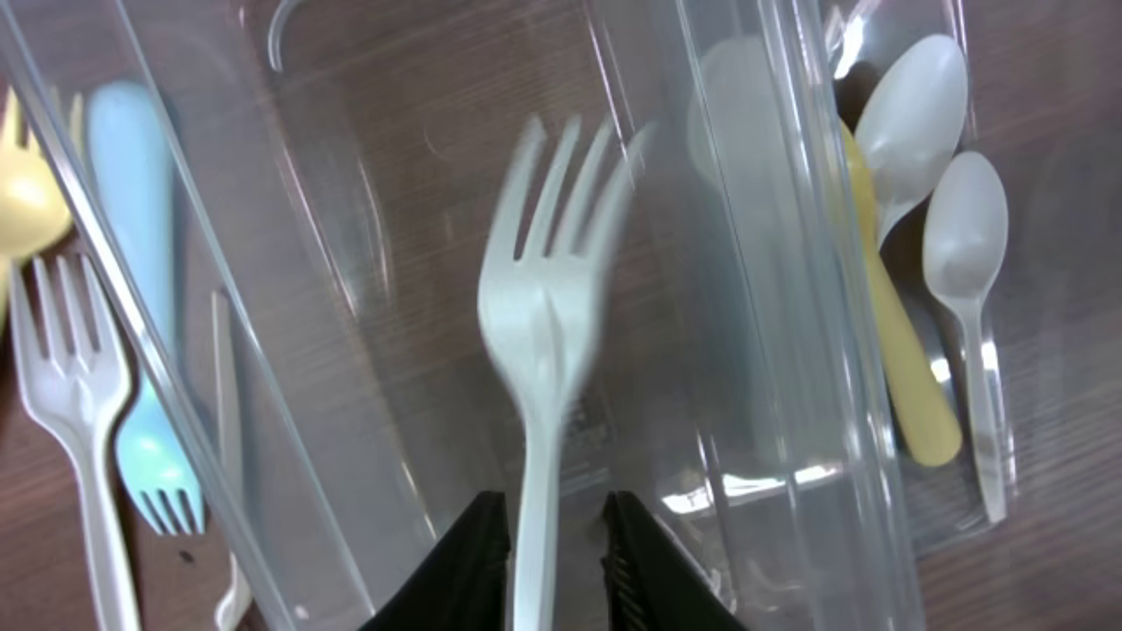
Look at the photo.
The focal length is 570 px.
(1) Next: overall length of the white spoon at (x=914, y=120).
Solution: about 6 cm
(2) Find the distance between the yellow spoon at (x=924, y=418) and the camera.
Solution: about 23 cm
